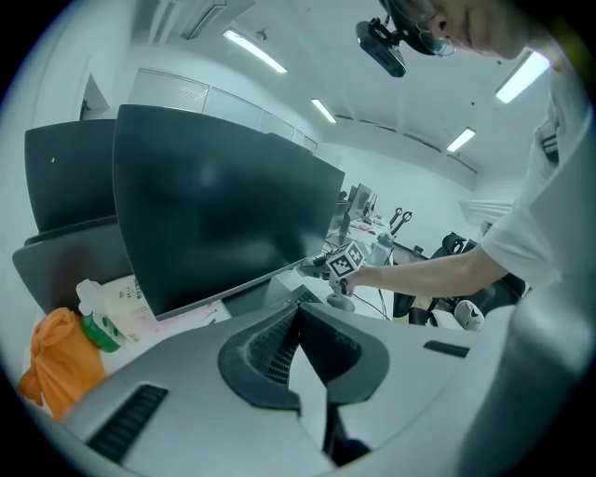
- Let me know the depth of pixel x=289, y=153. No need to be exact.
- about 25 centimetres
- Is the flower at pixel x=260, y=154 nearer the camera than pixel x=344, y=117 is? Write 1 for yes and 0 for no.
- not found
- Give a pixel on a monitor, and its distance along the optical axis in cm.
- x=223, y=213, 21 centimetres
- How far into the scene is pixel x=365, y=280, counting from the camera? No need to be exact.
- about 37 centimetres
